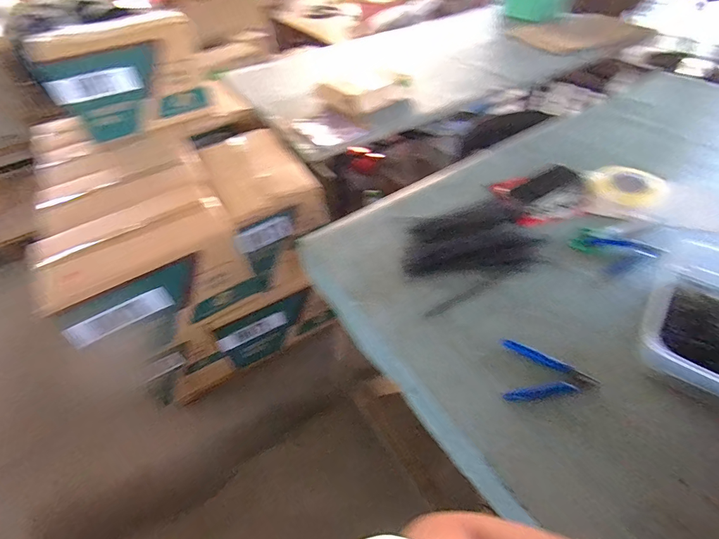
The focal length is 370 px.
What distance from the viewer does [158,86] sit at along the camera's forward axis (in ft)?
4.28

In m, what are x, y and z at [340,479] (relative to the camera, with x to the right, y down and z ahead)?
(-0.066, 0.738, 1.290)

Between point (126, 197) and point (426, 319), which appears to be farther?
point (126, 197)

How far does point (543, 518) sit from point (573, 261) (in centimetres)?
39.7

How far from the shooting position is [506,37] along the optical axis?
6.682 ft

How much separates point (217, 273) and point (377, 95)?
77.9cm

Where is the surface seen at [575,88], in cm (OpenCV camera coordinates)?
(120.6, -101.1, 205.0)

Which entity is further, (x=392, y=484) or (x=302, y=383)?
(x=302, y=383)

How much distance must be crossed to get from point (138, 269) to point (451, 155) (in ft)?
4.24

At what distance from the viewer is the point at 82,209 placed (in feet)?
3.28

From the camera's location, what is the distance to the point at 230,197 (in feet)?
3.51

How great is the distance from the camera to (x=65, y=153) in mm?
1271

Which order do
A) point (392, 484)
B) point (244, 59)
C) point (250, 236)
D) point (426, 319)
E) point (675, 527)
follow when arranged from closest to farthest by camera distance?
1. point (675, 527)
2. point (426, 319)
3. point (250, 236)
4. point (392, 484)
5. point (244, 59)

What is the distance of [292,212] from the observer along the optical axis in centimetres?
104.2

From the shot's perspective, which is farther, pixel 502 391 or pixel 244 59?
pixel 244 59

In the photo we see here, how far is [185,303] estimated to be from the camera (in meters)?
1.04

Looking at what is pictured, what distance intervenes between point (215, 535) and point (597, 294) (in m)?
1.47

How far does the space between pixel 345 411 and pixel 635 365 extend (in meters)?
1.00

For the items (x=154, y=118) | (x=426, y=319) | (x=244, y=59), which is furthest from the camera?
(x=244, y=59)

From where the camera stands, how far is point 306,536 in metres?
1.29

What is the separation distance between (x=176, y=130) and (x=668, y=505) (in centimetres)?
157.1

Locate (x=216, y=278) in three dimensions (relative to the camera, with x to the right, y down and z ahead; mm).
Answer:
(-407, 24, 1041)

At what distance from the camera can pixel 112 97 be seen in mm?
1274
